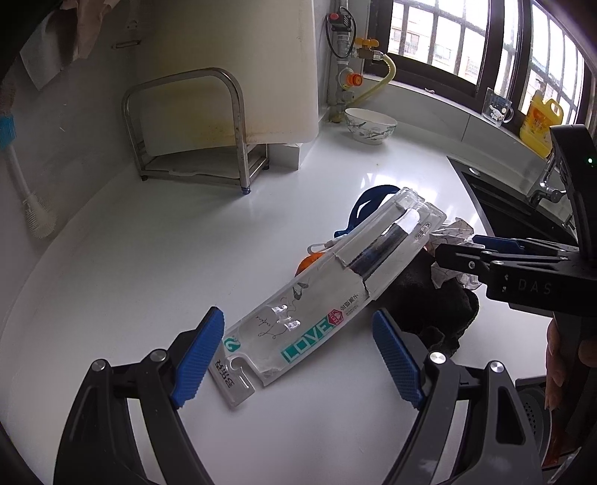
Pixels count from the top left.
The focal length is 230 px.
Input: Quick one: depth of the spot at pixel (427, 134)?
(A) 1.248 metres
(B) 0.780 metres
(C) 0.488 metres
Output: C
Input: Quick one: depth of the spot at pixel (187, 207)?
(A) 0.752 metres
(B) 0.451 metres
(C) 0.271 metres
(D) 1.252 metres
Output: C
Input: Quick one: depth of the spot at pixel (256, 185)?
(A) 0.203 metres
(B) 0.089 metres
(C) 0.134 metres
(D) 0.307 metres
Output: D
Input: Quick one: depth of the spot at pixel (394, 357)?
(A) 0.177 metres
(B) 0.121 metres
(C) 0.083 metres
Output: C
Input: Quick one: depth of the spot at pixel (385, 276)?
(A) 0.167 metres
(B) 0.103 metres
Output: A
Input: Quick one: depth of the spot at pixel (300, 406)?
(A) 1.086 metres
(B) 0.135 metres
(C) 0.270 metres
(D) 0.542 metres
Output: B
